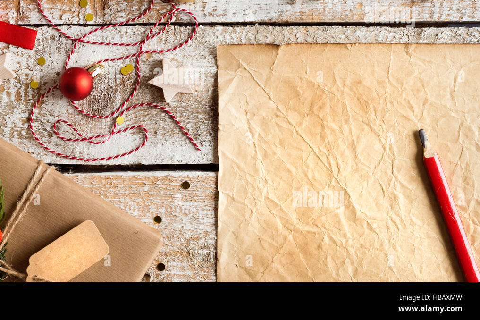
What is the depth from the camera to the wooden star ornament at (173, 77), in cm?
51.2
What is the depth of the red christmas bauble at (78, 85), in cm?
49.1
